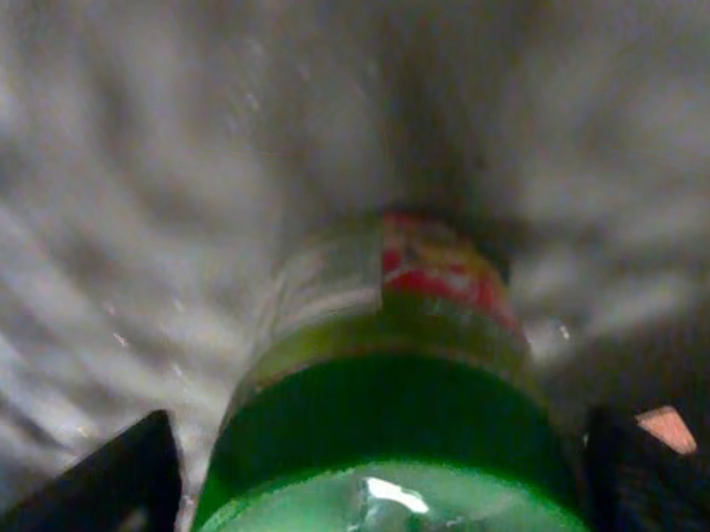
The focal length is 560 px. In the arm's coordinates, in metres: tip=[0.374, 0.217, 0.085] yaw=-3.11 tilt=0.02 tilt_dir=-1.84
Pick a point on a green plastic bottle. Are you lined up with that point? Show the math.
Green plastic bottle: pixel (389, 446)
Where the gripper would land: (379, 438)
Offset right in the image ≈ 0.002 m
Offset up in the image ≈ 0.016 m
Image right, in the arm's axes = (cos(yaw), sin(yaw)) = (cos(-3.11), sin(-3.11)) = (-1.000, -0.032)
Image up, in the arm's axes = (-sin(yaw), cos(yaw)) = (0.032, -1.000)
Move = offset right × image right + offset up × image up = 0.002 × (-1.000, -0.032) + 0.016 × (0.032, -1.000) = (-0.001, -0.016) m
Goal = tip + move = (0.374, 0.217) + (-0.001, -0.016) = (0.373, 0.201) m
Length of the move = √((-0.001)² + (-0.016)²) = 0.016 m
Lined up (within 0.02 m)? 0.016 < 0.02, so yes
